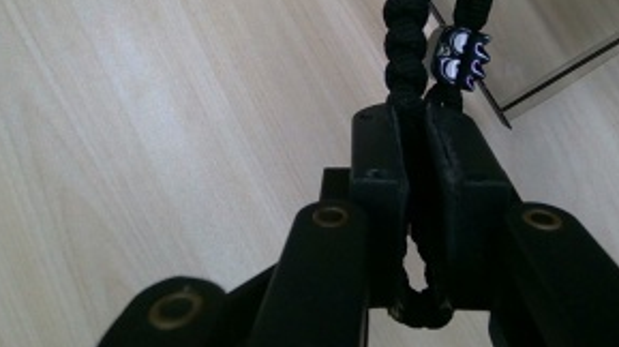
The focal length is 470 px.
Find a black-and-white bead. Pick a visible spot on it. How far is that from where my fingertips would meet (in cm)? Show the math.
Where the fingertips would meet: at (398, 134), depth ≈ 11.2 cm
Black-and-white bead: at (459, 58), depth ≈ 9.0 cm
Ahead = object depth − fingertip depth = 9.0 − 11.2 = -2.2 cm
Right of the fingertips ≈ 1.0 cm
Down from the fingertips ≈ -1.6 cm
Straight-line distance = √(ahead² + right² + down²) = √((-2.2)² + 1.0² + (-1.6)²) = 2.9 cm
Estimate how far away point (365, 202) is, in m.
0.07
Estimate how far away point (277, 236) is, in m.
0.19
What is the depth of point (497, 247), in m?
0.07
